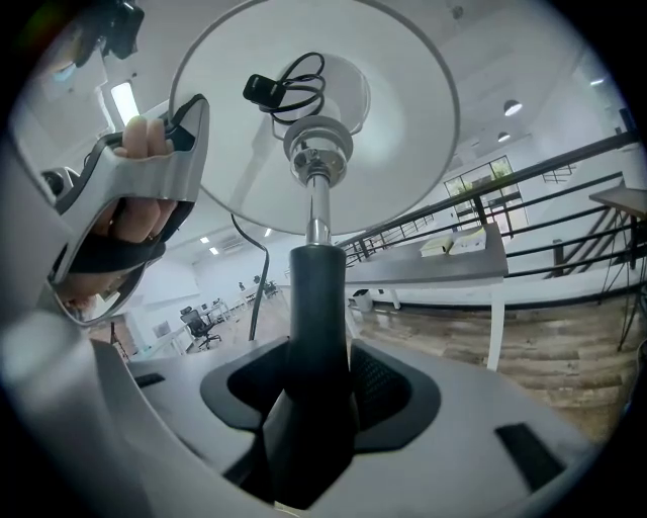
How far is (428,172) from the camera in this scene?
0.134m

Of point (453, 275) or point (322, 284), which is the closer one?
point (322, 284)

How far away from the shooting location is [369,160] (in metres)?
0.134

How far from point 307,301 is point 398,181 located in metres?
0.150

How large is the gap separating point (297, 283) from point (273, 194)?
0.112 metres

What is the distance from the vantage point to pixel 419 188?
14.4cm

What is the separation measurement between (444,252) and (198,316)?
500.9cm

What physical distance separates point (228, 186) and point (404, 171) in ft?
0.615

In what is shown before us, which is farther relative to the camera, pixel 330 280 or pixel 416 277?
pixel 416 277

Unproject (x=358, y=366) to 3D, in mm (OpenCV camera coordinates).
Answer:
(21, 65, 80)

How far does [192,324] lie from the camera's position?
2910 millimetres

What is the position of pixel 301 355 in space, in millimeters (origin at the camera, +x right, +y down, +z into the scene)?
(-13, 55, 78)

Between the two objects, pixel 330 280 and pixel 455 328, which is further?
pixel 455 328

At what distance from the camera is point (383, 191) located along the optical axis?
0.148 metres

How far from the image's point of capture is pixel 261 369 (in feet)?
0.220

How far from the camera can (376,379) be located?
2.50 inches

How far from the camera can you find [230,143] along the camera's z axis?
0.387 feet

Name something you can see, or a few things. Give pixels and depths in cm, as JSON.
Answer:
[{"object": "slim chrome rod", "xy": [317, 219], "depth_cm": 9.5}]
